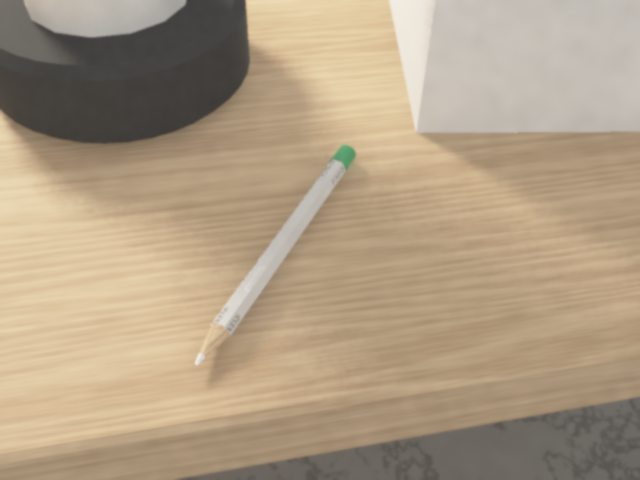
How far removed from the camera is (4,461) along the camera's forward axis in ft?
0.597

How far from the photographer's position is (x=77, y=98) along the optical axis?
0.819 ft

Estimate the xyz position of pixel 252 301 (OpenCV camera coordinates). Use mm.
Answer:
(-21, 19, 213)

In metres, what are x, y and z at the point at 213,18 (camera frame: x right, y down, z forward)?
(-0.041, -0.085, 0.267)

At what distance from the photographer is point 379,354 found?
205 millimetres

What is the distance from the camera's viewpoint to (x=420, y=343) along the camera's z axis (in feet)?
0.682

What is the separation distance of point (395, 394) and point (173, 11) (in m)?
0.169

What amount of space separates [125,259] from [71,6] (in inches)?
3.75

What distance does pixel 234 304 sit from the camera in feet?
0.683

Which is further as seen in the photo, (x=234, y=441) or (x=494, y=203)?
(x=494, y=203)

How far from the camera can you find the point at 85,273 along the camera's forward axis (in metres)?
0.224

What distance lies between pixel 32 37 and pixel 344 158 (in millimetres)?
123

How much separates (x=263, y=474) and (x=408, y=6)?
0.828 m

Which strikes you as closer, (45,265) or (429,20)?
(45,265)

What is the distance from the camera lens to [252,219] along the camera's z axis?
0.796 ft

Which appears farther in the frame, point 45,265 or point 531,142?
point 531,142

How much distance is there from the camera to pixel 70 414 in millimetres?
190

